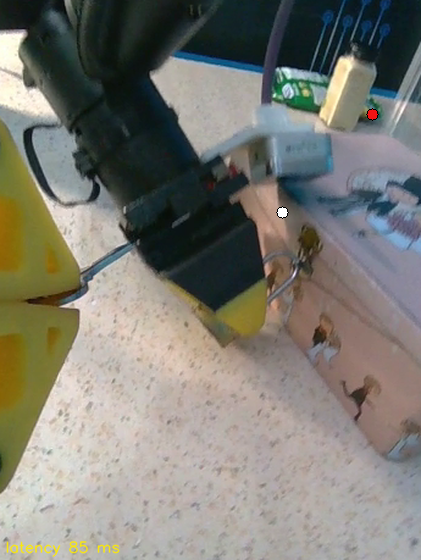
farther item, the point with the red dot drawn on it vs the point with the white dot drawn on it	The point with the red dot drawn on it
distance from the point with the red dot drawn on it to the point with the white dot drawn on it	48cm
